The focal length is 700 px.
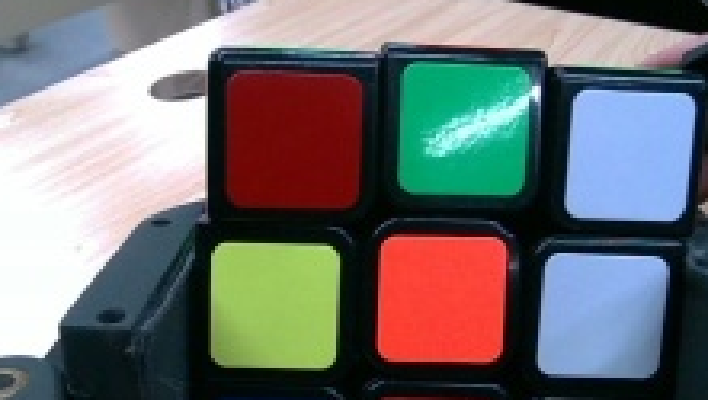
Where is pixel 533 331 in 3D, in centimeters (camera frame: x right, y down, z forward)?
(2.2, 1.6, 8.5)

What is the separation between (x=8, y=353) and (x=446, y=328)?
9.32 inches

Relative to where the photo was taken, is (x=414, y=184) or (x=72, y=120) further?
(x=72, y=120)

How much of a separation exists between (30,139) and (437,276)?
395mm

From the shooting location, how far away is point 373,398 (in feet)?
0.283

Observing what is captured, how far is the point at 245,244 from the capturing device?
86 millimetres

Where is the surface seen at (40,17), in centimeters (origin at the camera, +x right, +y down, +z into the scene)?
(-71.1, -41.2, 159.1)

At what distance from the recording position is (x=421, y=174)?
0.279ft

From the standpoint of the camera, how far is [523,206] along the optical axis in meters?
0.085

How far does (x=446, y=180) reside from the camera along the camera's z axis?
85 millimetres

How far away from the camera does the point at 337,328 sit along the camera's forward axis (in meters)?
0.086

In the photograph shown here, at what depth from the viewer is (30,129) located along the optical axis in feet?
1.412

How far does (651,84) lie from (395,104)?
31mm

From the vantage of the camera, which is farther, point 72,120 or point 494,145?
point 72,120

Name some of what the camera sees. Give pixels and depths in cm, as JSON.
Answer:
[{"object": "puzzle cube", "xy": [450, 289], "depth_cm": 8.5}]

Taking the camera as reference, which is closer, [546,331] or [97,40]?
[546,331]

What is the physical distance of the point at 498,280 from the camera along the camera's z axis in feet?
0.277
